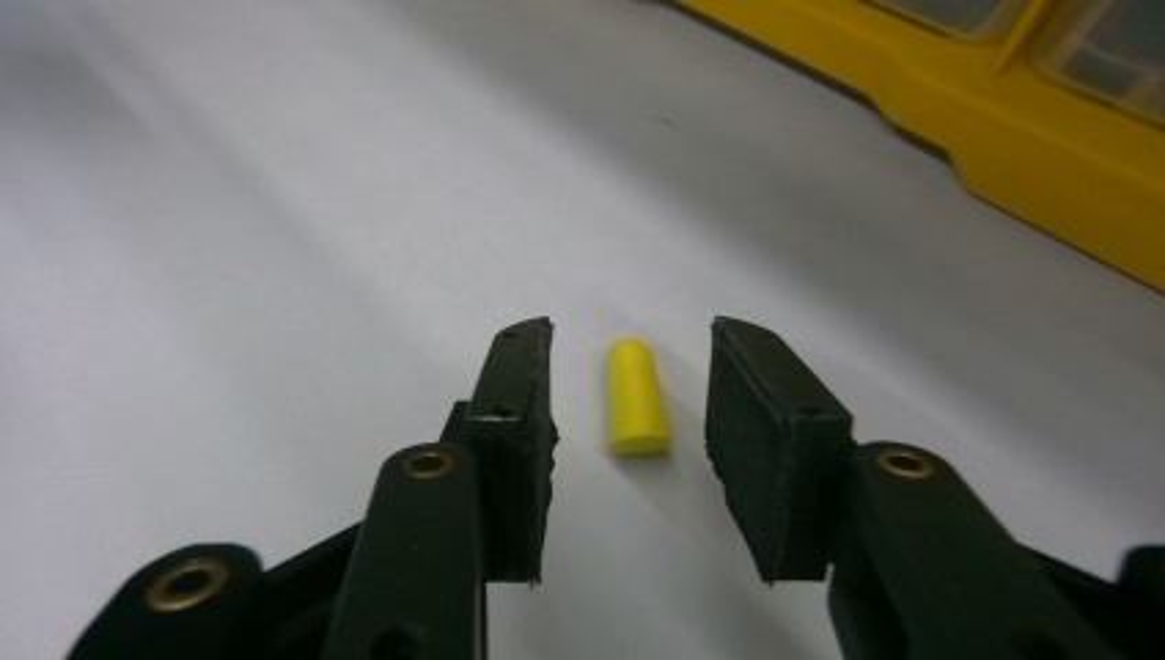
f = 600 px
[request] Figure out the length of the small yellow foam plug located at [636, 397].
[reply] End to end, the small yellow foam plug located at [636, 397] spans about 2.4 centimetres.
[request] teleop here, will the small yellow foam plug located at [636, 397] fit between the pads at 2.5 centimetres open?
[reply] Yes.
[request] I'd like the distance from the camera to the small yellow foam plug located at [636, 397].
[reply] The z-distance from the camera to the small yellow foam plug located at [636, 397] is 11.7 centimetres.
